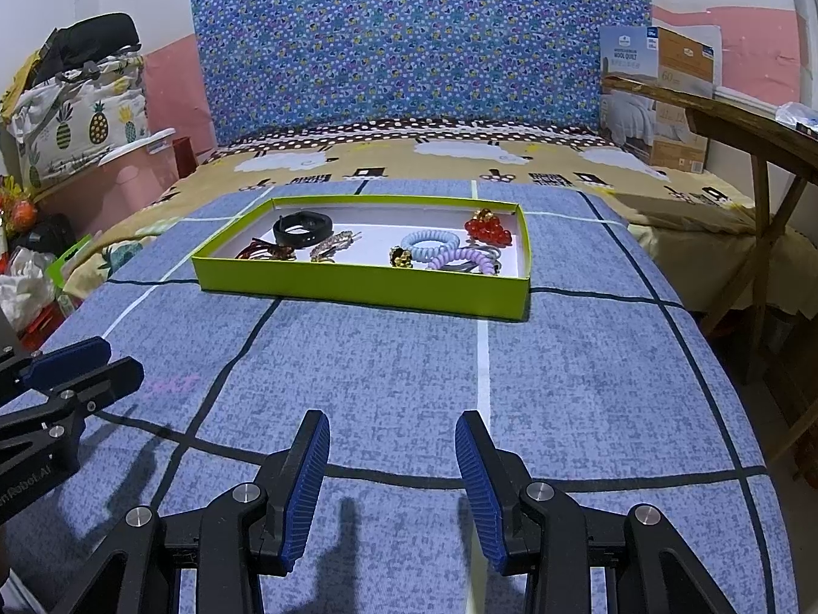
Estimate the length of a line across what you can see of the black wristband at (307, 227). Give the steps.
True size ≈ 5.9 cm
Edges: (275, 237), (331, 220)
Apparent size = √((331 − 275)² + (237 − 220)²) = 59 px
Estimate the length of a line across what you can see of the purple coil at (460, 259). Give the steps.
True size ≈ 4.5 cm
Edges: (435, 257), (492, 262)
Apparent size = √((492 − 435)² + (262 − 257)²) = 57 px
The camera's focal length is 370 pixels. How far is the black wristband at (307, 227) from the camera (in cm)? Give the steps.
Distance = focal length × true size / apparent size = 370 × 5.9 / 59 = 37.0 cm
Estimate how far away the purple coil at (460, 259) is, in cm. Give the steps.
Distance = focal length × true size / apparent size = 370 × 4.5 / 57 = 29.2 cm
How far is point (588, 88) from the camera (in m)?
1.14
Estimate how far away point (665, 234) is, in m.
0.53
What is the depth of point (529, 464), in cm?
16.0
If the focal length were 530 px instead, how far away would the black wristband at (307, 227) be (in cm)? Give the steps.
Distance = focal length × true size / apparent size = 530 × 5.9 / 59 = 53.0 cm
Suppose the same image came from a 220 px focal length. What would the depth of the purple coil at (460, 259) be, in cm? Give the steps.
Distance = focal length × true size / apparent size = 220 × 4.5 / 57 = 17.4 cm
